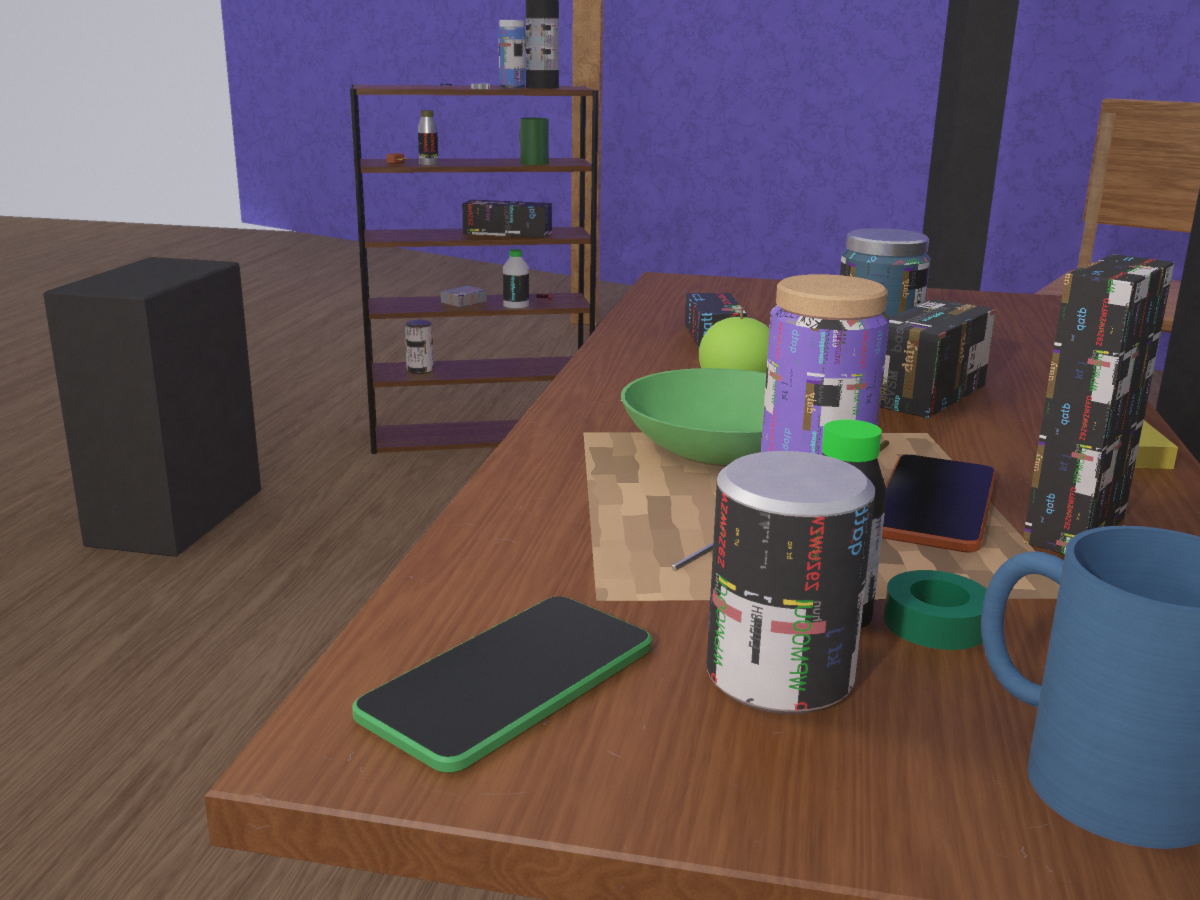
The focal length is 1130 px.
[request] Give me the depth of the phone near 500,682.
[reply] 55.1 centimetres.
[request] distance camera the mug near 1114,682
[reply] 44.4 centimetres.
[request] Give me the depth of the jar near 823,358.
[reply] 70.9 centimetres.
